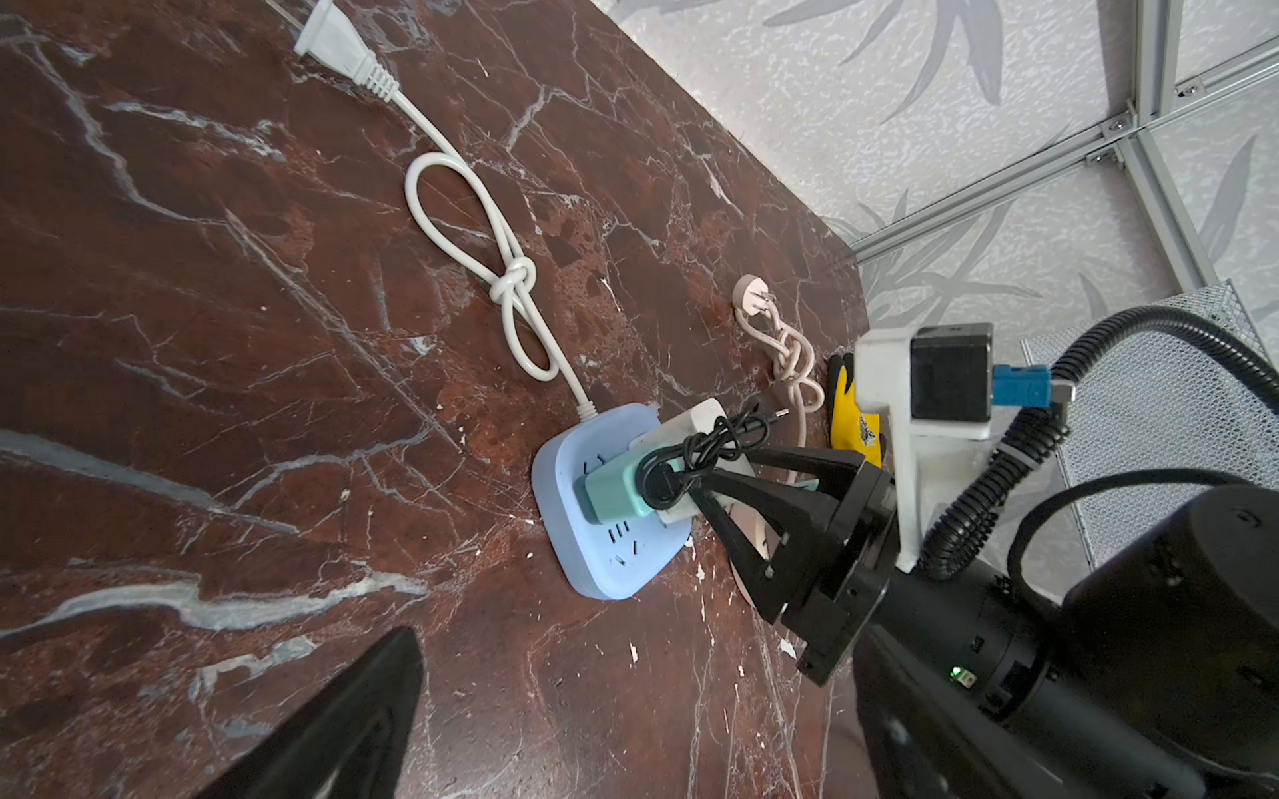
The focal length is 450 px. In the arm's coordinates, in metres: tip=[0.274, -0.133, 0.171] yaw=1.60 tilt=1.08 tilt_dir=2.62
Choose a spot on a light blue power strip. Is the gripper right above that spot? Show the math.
Light blue power strip: pixel (601, 553)
Going straight down, the gripper lands at: (389, 619)
Error right in the picture ≈ 0.098 m
Error up in the picture ≈ 0.029 m
Picture right, in the arm's axes = (cos(yaw), sin(yaw)) = (cos(1.60), sin(1.60)) = (-0.029, 1.000)
Picture up, in the arm's axes = (-sin(yaw), cos(yaw)) = (-1.000, -0.029)
Move = error right · picture right + error up · picture up = 0.098 · (-0.029, 1.000) + 0.029 · (-1.000, -0.029) = (-0.032, 0.097) m
New position = tip + move = (0.274, -0.133) + (-0.032, 0.097) = (0.242, -0.036) m
Distance to move = √((-0.032)² + 0.097²) = 0.102 m
Lined up (within 0.02 m)? 0.102 ≥ 0.02, so no
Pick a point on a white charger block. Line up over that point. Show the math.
White charger block: pixel (695, 421)
Going straight down, the gripper lands at: (389, 619)
Error right in the picture ≈ 0.111 m
Error up in the picture ≈ 0.091 m
Picture right, in the arm's axes = (cos(yaw), sin(yaw)) = (cos(1.60), sin(1.60)) = (-0.029, 1.000)
Picture up, in the arm's axes = (-sin(yaw), cos(yaw)) = (-1.000, -0.029)
Move = error right · picture right + error up · picture up = 0.111 · (-0.029, 1.000) + 0.091 · (-1.000, -0.029) = (-0.094, 0.108) m
New position = tip + move = (0.274, -0.133) + (-0.094, 0.108) = (0.180, -0.025) m
Distance to move = √((-0.094)² + 0.108²) = 0.143 m
Lined up already (within 0.02 m)? 0.143 ≥ 0.02, so no
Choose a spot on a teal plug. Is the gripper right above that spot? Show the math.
Teal plug: pixel (612, 494)
Going straight down, the gripper lands at: (389, 619)
Error right in the picture ≈ 0.084 m
Error up in the picture ≈ 0.056 m
Picture right, in the arm's axes = (cos(yaw), sin(yaw)) = (cos(1.60), sin(1.60)) = (-0.029, 1.000)
Picture up, in the arm's axes = (-sin(yaw), cos(yaw)) = (-1.000, -0.029)
Move = error right · picture right + error up · picture up = 0.084 · (-0.029, 1.000) + 0.056 · (-1.000, -0.029) = (-0.058, 0.082) m
New position = tip + move = (0.274, -0.133) + (-0.058, 0.082) = (0.216, -0.051) m
Distance to move = √((-0.058)² + 0.082²) = 0.100 m
Lined up (within 0.02 m)? 0.100 ≥ 0.02, so no
